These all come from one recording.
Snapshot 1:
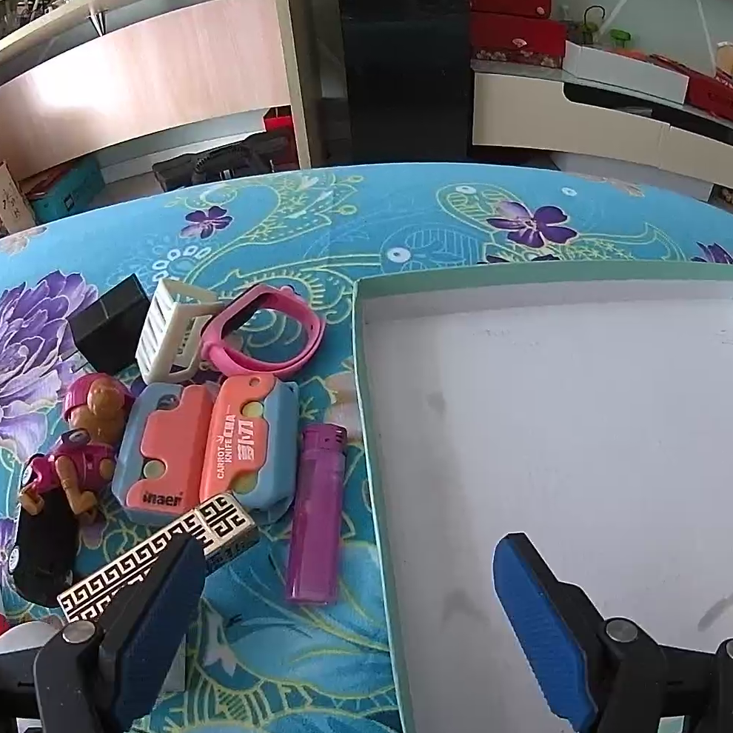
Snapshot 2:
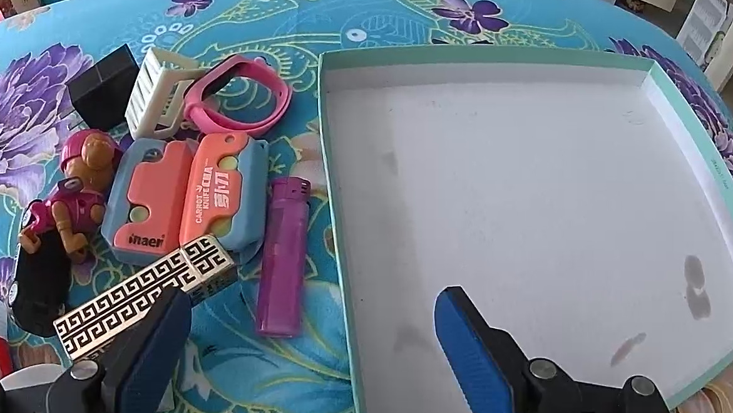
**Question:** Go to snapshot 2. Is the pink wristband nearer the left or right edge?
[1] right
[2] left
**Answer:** [2]

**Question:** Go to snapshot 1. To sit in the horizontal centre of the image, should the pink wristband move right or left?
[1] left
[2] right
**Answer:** [2]

